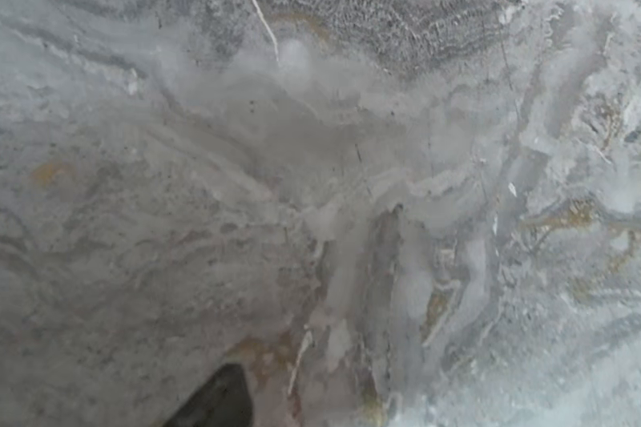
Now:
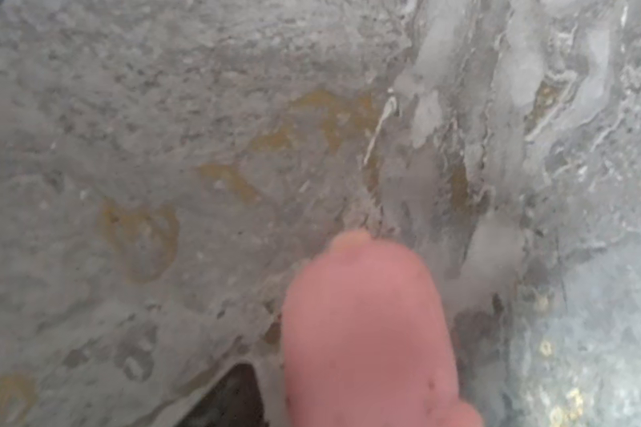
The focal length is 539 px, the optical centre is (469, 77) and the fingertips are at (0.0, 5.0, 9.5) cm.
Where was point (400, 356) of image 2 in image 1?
out of view
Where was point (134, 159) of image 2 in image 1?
out of view
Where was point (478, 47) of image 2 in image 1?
[377, 275]
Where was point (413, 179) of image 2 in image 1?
[330, 400]
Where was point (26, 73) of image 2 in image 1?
[4, 371]
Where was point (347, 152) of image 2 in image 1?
[273, 387]
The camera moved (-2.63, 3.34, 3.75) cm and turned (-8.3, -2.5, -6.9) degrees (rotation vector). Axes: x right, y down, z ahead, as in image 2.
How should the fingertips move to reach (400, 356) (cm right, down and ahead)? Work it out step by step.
Same point in image 1: out of view, so can't triangulate
Estimated depth ≈ 9.3 cm
Right of the camera ≈ -1.2 cm
Down from the camera ≈ 4.5 cm
From the fingertips = (right, down, depth) - fingertips = (-1.2, 4.5, 9.3) - (0.0, 5.0, 9.5) = (-1.2, -0.5, -0.2) cm
Between the fingers? yes
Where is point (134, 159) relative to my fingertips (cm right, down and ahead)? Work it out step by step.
Same point in image 1: out of view, so can't triangulate
Estimated depth ≈ 10.5 cm
Right of the camera = (x - centre x) · depth / focal length = (134 - 469) · 10.5 / 539 = -6.5 cm
Down from the camera = (y - centre y) · depth / focal length = (159 - 77) · 10.5 / 539 = 1.6 cm
From the fingertips = (right, down, depth) - fingertips = (-6.5, 1.6, 10.5) - (0.0, 5.0, 9.5) = (-6.5, -3.4, 1.0) cm
Between the fingers? no
